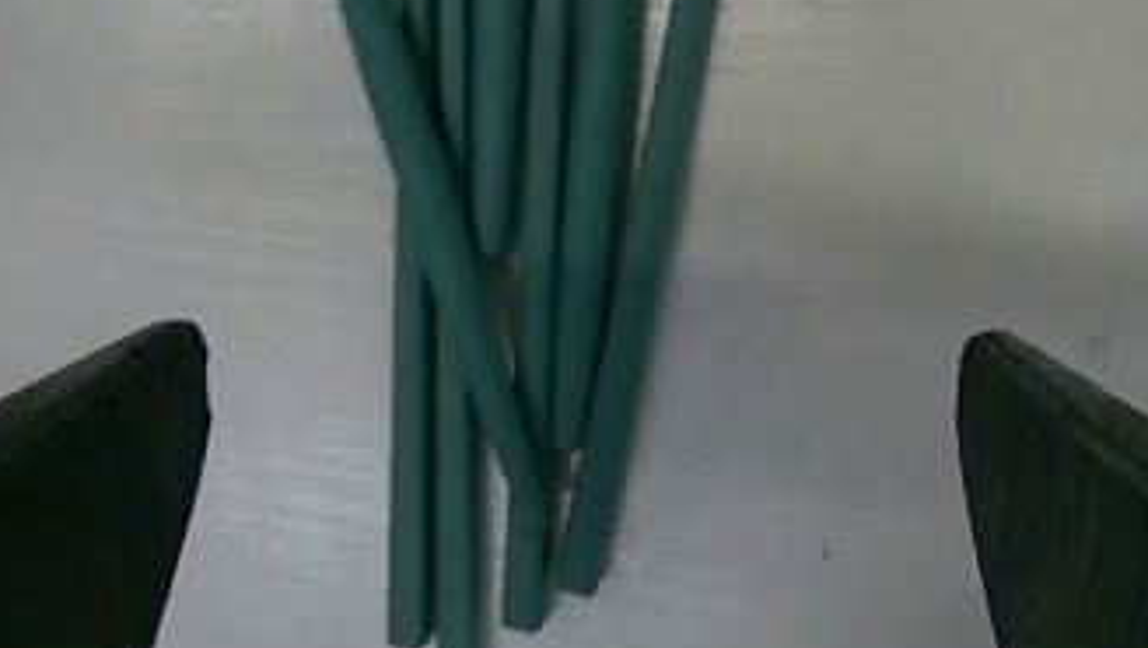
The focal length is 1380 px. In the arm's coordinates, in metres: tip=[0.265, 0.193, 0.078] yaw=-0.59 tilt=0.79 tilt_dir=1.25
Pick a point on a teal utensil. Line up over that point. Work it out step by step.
Teal utensil: at (656, 197)
Spot straight below the gripper: (703, 264)
Offset right in the picture ≈ -0.007 m
Offset up in the picture ≈ 0.010 m
Picture right, in the arm's axes = (cos(yaw), sin(yaw)) = (cos(-0.59), sin(-0.59)) = (0.831, -0.556)
Picture up, in the arm's axes = (-sin(yaw), cos(yaw)) = (0.556, 0.831)
Move = offset right × picture right + offset up × picture up = -0.007 × (0.831, -0.556) + 0.010 × (0.556, 0.831) = (0.000, 0.012) m
New position = tip + move = (0.265, 0.193) + (0.000, 0.012) = (0.265, 0.205) m
Length of the move = √(0.000² + 0.012²) = 0.012 m
Lined up before the move (within 0.02 m)? 0.012 < 0.02, so yes
